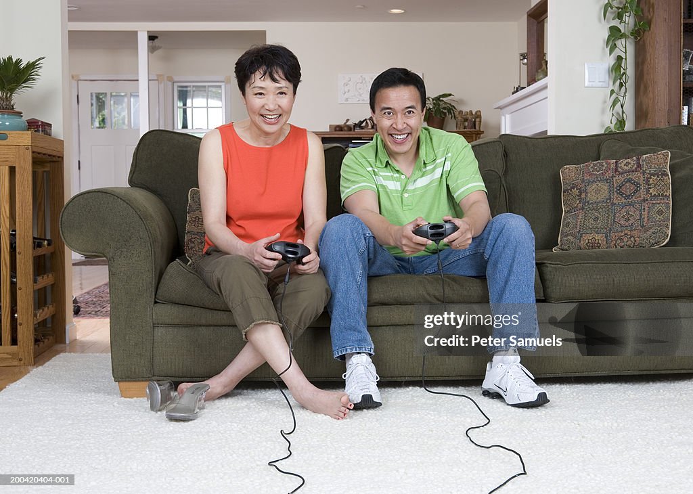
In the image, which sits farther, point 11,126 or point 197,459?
point 11,126

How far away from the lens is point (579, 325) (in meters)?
2.18

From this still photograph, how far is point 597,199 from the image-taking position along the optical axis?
8.45ft

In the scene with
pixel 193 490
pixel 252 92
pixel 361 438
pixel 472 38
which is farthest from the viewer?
pixel 472 38

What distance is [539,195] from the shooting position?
9.12 feet

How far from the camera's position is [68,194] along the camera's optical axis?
326 cm

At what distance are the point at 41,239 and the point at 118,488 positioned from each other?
1989 mm

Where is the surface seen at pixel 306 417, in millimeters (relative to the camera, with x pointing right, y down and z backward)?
(-107, 451, -1853)

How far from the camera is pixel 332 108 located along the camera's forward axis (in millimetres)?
7254

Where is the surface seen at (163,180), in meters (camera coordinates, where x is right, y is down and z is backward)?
(-0.68, -0.25, -2.58)

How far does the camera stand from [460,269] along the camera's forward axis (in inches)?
85.9

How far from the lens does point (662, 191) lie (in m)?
2.52

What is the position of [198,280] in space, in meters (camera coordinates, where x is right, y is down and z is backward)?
(-0.45, 0.10, -2.11)

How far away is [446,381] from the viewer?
230cm

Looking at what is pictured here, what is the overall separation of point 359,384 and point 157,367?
64cm

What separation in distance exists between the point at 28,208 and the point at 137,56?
6039mm

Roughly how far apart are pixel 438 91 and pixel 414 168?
5353mm

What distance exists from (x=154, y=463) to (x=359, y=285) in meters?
0.78

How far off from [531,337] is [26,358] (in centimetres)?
195

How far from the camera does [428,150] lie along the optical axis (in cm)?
224

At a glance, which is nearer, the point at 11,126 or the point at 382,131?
the point at 382,131

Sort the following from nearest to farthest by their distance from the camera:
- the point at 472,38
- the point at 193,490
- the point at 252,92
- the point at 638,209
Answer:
the point at 193,490, the point at 252,92, the point at 638,209, the point at 472,38

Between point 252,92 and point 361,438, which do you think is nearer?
point 361,438
